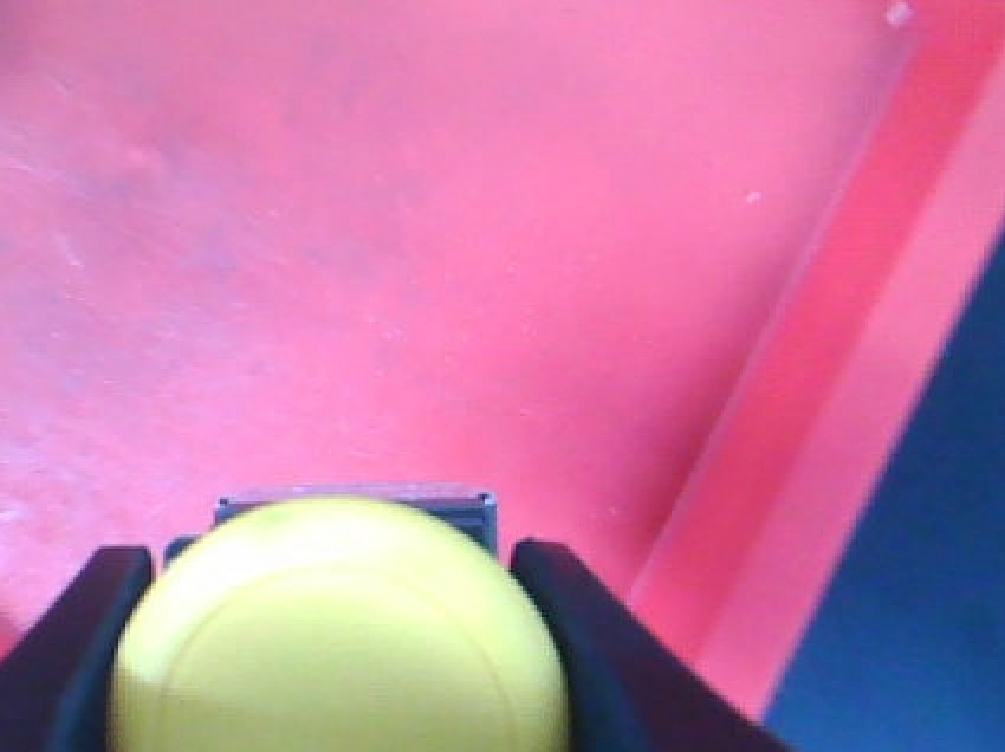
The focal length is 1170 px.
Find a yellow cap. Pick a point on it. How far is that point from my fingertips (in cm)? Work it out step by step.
Where the fingertips would meet: pixel (330, 633), depth: about 12.0 cm
Yellow cap: pixel (339, 703), depth: about 8.9 cm
Ahead = object depth - fingertip depth = 8.9 - 12.0 = -3.1 cm
Right of the fingertips: about 0.1 cm
Down from the fingertips: about -0.3 cm
Straight-line distance = sqrt(ahead^2 + right^2 + down^2) = sqrt((-3.1)^2 + 0.1^2 + (-0.3)^2) = 3.1 cm
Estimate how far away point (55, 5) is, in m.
0.280
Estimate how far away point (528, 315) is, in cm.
26.2
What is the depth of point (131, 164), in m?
0.273
